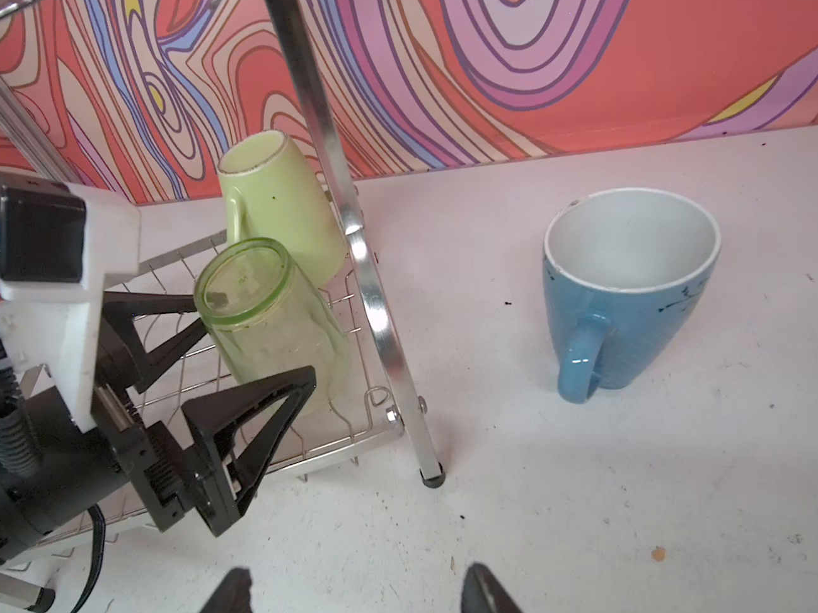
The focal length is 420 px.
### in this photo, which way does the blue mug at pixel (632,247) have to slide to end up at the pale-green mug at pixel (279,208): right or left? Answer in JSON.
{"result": "left"}

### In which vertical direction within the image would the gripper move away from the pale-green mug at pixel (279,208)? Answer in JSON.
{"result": "down"}

